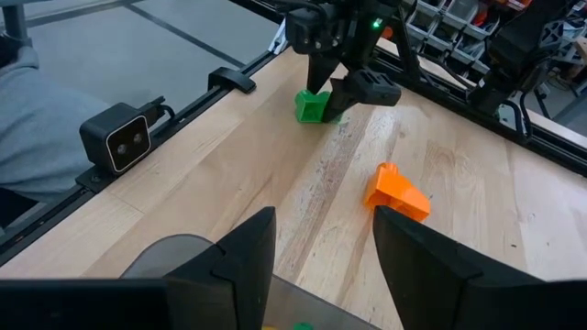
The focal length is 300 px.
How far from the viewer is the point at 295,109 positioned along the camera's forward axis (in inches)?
16.29

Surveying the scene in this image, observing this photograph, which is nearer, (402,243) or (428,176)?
(402,243)

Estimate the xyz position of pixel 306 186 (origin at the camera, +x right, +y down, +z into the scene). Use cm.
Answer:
(1.3, 2.1, 32.7)

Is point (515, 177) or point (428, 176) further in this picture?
point (515, 177)

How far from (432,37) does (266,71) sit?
193.1 centimetres

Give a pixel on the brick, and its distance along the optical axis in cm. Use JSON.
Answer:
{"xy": [312, 104], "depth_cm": 39.0}

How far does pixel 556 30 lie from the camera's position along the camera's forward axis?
422 millimetres

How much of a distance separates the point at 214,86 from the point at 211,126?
10.0 cm

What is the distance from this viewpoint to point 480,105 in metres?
0.53

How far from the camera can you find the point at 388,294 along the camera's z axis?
0.27 meters

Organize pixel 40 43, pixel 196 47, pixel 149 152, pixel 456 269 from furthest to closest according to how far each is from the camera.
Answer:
1. pixel 196 47
2. pixel 40 43
3. pixel 149 152
4. pixel 456 269

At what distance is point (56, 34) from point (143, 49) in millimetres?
438

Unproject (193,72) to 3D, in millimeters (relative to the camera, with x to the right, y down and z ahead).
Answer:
(-602, -557, 1751)

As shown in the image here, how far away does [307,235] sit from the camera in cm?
28.6

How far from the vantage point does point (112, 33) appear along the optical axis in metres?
1.78

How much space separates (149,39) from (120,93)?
0.58 meters

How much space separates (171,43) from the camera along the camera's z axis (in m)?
1.89

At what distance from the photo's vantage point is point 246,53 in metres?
2.06
